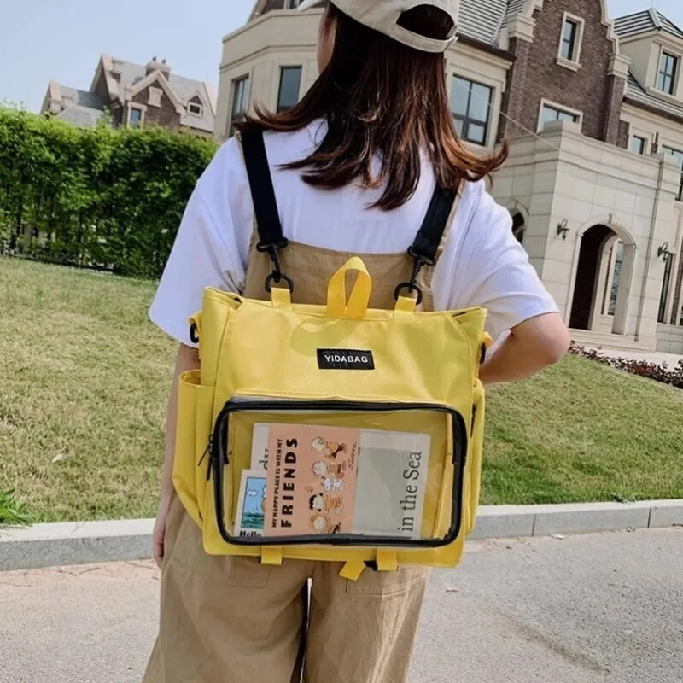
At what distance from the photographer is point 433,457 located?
132 centimetres

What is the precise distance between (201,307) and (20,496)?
3.22 meters

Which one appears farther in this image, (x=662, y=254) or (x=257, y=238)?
(x=662, y=254)

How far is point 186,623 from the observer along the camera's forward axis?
1.39m

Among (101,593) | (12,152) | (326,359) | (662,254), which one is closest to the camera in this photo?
(326,359)

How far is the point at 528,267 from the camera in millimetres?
1464

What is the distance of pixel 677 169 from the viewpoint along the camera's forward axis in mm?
20109

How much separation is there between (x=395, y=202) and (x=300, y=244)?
20 cm

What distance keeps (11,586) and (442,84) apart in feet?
9.80

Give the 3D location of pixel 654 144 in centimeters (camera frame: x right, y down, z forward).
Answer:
(1117, -702, 2623)

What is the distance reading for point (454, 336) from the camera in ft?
4.33

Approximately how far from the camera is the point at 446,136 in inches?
58.6

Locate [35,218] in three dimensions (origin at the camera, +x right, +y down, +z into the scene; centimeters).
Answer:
(-521, -210, 1252)

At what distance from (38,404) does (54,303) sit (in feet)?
10.5

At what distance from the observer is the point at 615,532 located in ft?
18.4

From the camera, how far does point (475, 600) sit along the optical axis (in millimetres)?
3848

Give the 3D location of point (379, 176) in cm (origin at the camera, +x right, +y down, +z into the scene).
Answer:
(7, -31, 139)

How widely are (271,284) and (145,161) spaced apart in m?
12.8

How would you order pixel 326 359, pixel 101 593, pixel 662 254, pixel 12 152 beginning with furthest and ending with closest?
pixel 662 254, pixel 12 152, pixel 101 593, pixel 326 359

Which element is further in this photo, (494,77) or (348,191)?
(494,77)

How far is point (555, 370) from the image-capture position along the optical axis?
33.7 ft

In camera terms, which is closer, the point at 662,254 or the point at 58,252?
the point at 58,252

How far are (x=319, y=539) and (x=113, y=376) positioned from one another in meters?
5.31
